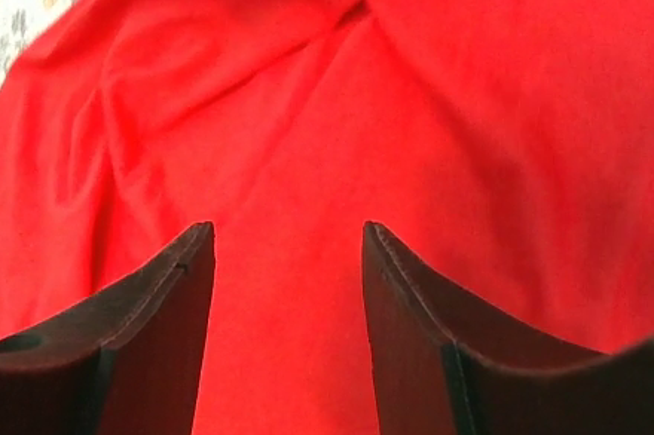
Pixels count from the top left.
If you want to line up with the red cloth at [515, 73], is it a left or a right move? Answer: right
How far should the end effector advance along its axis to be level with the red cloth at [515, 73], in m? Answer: 0.083
